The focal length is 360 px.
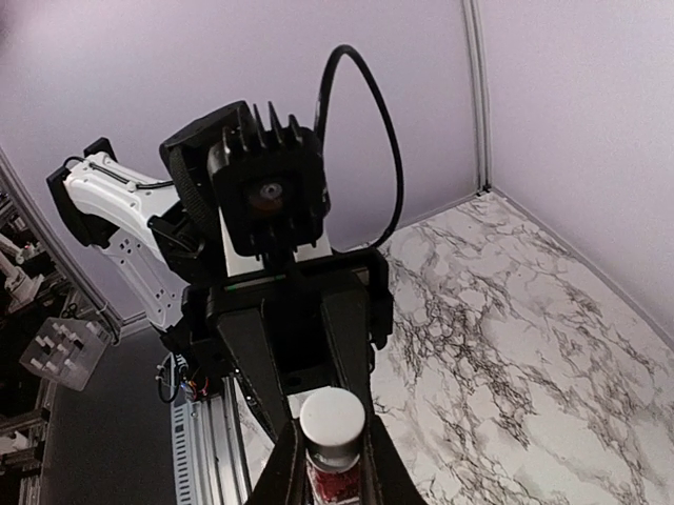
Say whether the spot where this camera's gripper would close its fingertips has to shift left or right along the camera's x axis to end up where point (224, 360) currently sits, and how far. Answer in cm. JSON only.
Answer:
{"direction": "left", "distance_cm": 5.3}

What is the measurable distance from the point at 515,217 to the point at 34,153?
1040 millimetres

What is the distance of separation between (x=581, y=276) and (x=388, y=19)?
2.071ft

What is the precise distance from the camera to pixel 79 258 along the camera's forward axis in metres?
0.69

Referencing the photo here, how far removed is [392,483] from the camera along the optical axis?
0.06m

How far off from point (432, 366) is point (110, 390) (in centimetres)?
66.3

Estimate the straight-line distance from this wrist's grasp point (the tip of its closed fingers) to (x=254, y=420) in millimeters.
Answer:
521

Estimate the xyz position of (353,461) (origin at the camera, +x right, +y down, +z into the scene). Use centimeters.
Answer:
(0.6, 4.6, 7.0)

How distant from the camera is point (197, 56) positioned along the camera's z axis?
1.842 ft

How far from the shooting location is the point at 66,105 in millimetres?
520

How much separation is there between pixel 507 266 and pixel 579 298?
0.525 ft

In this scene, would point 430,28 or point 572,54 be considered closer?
point 572,54

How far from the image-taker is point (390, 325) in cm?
19.2

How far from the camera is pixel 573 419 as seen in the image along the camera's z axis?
39.8cm

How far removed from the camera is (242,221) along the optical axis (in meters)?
0.12

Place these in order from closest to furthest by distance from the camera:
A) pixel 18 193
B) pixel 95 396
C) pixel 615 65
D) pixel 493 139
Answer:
pixel 615 65
pixel 18 193
pixel 95 396
pixel 493 139

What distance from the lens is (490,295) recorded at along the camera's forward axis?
616 mm

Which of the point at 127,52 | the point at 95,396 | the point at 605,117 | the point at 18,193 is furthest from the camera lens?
the point at 95,396

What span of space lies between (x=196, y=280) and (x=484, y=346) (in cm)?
46.6

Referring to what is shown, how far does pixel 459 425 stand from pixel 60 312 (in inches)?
46.34

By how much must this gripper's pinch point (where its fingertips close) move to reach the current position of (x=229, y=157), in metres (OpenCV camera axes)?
(-0.030, -0.079, 0.009)

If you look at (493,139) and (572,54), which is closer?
(572,54)

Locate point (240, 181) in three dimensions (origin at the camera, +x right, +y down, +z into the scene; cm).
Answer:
(-2.7, -2.1, 10.8)

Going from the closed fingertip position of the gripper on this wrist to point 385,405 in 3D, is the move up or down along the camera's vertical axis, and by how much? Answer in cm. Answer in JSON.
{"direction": "down", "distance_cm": 18.5}

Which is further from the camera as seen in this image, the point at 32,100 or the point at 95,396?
the point at 95,396

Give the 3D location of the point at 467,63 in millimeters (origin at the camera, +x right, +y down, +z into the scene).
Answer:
(323, -431, 726)

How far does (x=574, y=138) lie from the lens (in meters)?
0.55
